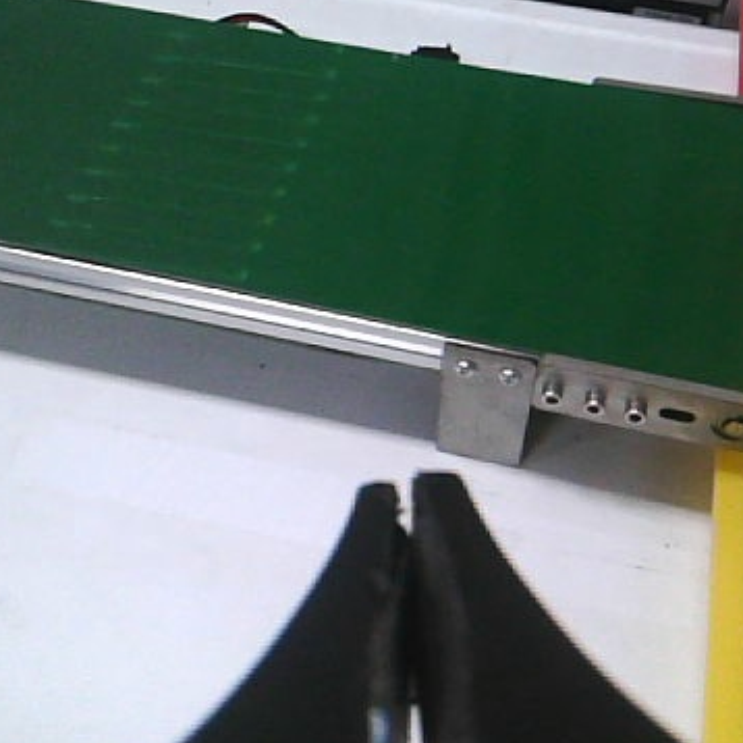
How much left-right adjustment before the fingers are lined up with the green conveyor belt at 492,208 (inches)? Positive means right.
+1.2
If the hand keeps moving straight where it points, how far until the fingertips are level with the green conveyor belt at 492,208 (inches)?
10.9
